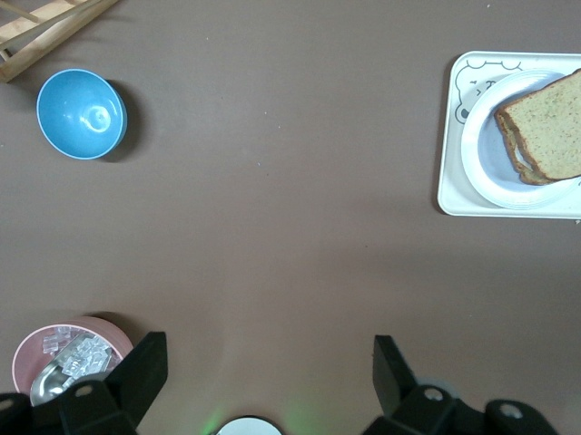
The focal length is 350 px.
- more distant: the spot at 341,298 or the spot at 381,343: The spot at 341,298.
- closer to camera (the spot at 157,56 vs the spot at 427,411): The spot at 427,411.
- depth at the plate at 485,154: 59.6 centimetres.
